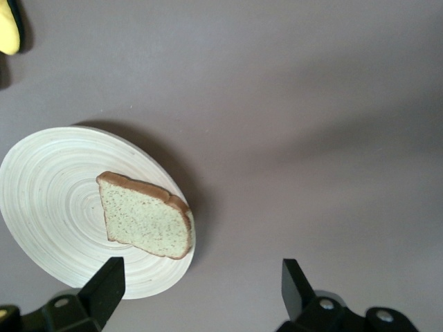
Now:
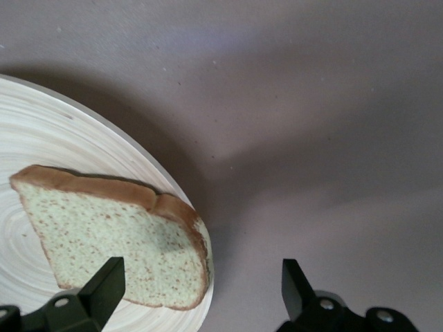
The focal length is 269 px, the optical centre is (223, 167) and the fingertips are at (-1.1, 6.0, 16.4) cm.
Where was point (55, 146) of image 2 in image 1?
[121, 164]
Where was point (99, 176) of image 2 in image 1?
[141, 181]
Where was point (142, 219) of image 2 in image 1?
[161, 206]
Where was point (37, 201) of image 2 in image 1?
[108, 191]
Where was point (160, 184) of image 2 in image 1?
[172, 190]
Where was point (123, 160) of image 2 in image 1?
[155, 176]
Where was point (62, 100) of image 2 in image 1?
[131, 146]
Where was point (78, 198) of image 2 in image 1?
[130, 192]
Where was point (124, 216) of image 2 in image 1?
[152, 204]
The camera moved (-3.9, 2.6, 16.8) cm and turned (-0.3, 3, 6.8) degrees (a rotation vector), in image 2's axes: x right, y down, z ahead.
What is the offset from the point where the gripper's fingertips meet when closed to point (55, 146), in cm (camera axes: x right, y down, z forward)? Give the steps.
Same point in image 1: (121, 164)
Lens distortion: small
With the camera's turn undone = (121, 164) rotated by (0.3, -3, -6.8) degrees = (105, 176)
Shift in x = 105 - 55 = 50 px
Pixels from centre = 105 - 223 = -118 px
Depth = (focal length * move right - pixels from centre * move ahead) / shift = (269 * (-3.9) - (-118) * 16.8) / 50 = (-1049.1 - (-1982.4)) / 50 = 933.3 / 50 = 18.7 cm
Right of the camera = (x - centre x) * depth / focal length = (55 - 223) * 18.7 / 269 = -11.7 cm
Down from the camera = (y - centre y) * depth / focal length = (146 - 167) * 18.7 / 269 = -1.5 cm
From the fingertips = (right, down, depth) - fingertips = (-11.7, -1.5, 18.7) - (-1.1, 6.0, 16.4) = (-10.6, -7.5, 2.3) cm
Is that point where the fingertips would close? no
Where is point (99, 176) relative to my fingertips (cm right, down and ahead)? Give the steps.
Same point in image 1: (141, 181)
Lens distortion: small
With the camera's turn undone = (141, 181) rotated by (0.3, -3, -6.8) degrees = (128, 190)
Shift in x = 128 - 99 = 29 px
Pixels from centre = 128 - 223 = -95 px
Depth = (focal length * move right - pixels from centre * move ahead) / shift = (269 * (-3.9) - (-95) * 16.8) / 29 = (-1049.1 - (-1596)) / 29 = 546.9 / 29 = 18.9 cm
Right of the camera = (x - centre x) * depth / focal length = (99 - 223) * 18.9 / 269 = -8.7 cm
Down from the camera = (y - centre y) * depth / focal length = (176 - 167) * 18.9 / 269 = 0.6 cm
From the fingertips = (right, down, depth) - fingertips = (-8.7, 0.6, 18.9) - (-1.1, 6.0, 16.4) = (-7.6, -5.4, 2.5) cm
Is that point where the fingertips would close? no
